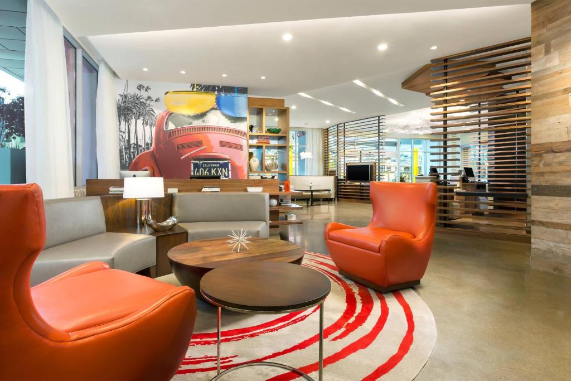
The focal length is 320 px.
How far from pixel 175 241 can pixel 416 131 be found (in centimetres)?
1280

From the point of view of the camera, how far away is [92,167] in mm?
5629

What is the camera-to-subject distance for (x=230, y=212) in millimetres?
3953

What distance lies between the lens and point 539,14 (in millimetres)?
3355

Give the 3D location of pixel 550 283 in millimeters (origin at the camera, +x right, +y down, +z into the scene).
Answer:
(2403, 844, 2885)

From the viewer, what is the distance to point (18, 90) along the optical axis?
130 inches

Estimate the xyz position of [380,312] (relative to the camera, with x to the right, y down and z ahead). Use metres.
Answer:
(0.66, 0.86, 2.23)

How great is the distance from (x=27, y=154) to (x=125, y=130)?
126 inches

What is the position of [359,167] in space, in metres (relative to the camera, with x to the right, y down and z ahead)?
(2.67, -0.82, 11.48)

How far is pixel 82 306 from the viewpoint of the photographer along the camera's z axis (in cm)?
118

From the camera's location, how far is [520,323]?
2.08 m

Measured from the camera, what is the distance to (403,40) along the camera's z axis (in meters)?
4.66

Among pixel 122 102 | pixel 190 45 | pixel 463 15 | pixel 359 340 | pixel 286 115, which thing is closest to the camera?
pixel 359 340

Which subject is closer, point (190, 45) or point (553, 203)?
point (553, 203)

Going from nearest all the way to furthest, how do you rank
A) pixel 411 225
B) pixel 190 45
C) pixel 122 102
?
pixel 411 225 < pixel 190 45 < pixel 122 102

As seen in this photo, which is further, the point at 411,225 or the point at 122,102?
the point at 122,102

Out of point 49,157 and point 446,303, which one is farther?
point 49,157

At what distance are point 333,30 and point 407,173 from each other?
11362mm

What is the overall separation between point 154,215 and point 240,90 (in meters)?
4.11

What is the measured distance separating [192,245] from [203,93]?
4.92m

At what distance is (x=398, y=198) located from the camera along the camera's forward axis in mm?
3127

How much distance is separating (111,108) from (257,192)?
12.0ft

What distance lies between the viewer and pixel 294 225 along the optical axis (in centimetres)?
619
